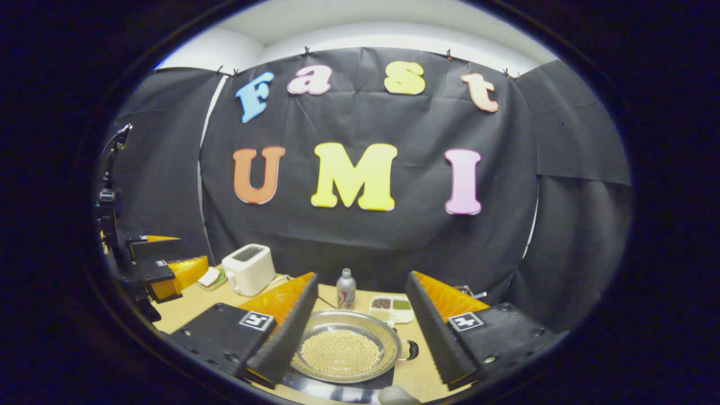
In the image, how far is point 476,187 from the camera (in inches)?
24.74

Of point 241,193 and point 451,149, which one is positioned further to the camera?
point 241,193

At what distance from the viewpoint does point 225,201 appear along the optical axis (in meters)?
0.805

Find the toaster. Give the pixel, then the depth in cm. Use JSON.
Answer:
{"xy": [248, 269], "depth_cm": 54.0}

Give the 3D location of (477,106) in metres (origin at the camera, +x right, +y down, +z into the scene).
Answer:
(0.533, -0.519, 0.568)

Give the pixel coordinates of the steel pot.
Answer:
(349, 320)

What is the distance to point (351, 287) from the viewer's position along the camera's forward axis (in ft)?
1.757

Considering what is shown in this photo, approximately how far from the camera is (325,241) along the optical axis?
2.510ft

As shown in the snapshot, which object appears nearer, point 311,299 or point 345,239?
point 311,299

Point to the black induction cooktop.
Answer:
(337, 389)

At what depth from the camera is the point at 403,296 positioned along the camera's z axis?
0.633 m

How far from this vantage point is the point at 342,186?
725mm

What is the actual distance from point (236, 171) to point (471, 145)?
1121mm

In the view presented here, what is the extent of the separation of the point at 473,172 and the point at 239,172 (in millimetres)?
1093

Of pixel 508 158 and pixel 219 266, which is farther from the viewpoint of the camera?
pixel 219 266

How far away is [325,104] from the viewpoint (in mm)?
680

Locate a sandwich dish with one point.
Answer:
[213,277]

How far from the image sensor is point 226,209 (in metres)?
0.813

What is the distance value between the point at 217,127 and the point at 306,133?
650 millimetres

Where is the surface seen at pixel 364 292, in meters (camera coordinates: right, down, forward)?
(0.019, 0.408, 0.682)

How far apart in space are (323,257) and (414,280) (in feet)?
2.346
